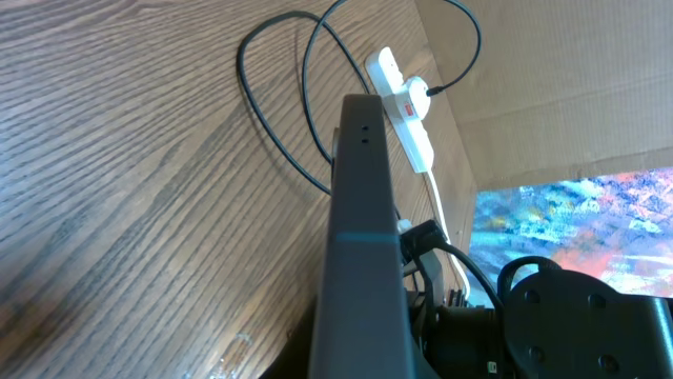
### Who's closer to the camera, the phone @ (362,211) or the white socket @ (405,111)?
Going with the phone.

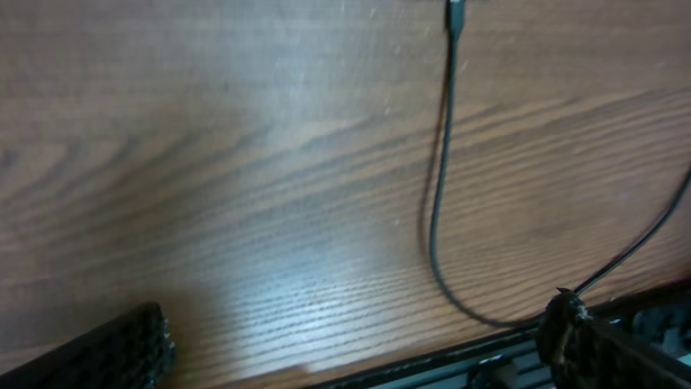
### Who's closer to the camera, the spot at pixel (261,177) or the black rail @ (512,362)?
Going with the spot at pixel (261,177).

